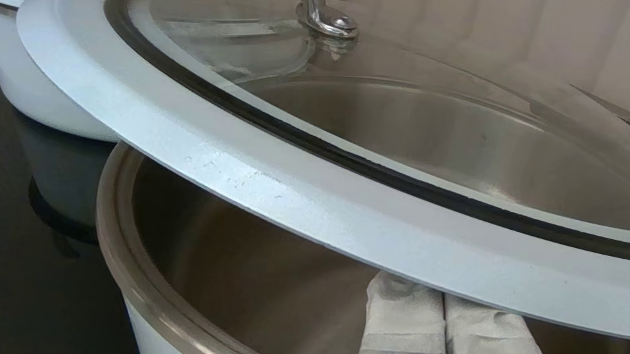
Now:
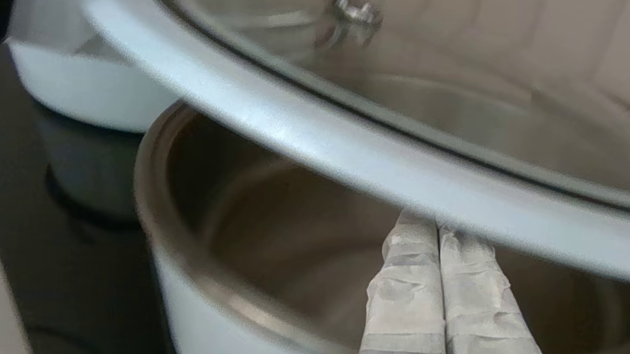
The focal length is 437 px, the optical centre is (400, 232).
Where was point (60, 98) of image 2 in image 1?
[44, 108]
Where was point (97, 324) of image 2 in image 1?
[70, 350]
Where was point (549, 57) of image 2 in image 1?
[549, 65]
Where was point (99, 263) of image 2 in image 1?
[77, 283]
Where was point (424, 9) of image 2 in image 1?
[421, 16]
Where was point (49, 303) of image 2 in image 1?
[21, 328]
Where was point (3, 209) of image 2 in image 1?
out of view
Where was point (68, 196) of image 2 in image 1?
[49, 211]
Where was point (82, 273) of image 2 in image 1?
[58, 294]
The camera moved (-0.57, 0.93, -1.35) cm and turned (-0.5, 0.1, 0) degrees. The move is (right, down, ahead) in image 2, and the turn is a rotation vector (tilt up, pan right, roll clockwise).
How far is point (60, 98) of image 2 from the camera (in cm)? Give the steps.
Same point in image 1: (44, 108)
Lens distortion: small
With the camera's turn undone = (44, 108) rotated by (0.5, -0.1, 0) degrees = (42, 104)
Shift in x = 42 - 60 = -18 px
Pixels from centre = 42 - 400 = -358 px
Depth = (focal length * move right - pixels from centre * move ahead) / shift = (437 * (-0.57) - (-358) * (-1.35)) / (-18) = (-249.09 - 483.3) / (-18) = -732.39 / (-18) = 40.7 cm
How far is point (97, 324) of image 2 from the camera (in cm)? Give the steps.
Same point in image 1: (70, 350)
Lens distortion: small
With the camera's turn undone = (70, 350) rotated by (0.5, -0.1, 0) degrees = (70, 346)
Shift in x = 70 - 97 = -27 px
Pixels from centre = 70 - 400 = -330 px
Depth = (focal length * move right - pixels from centre * move ahead) / shift = (437 * (-0.57) - (-330) * (-1.35)) / (-27) = (-249.09 - 445.5) / (-27) = -694.59 / (-27) = 25.7 cm
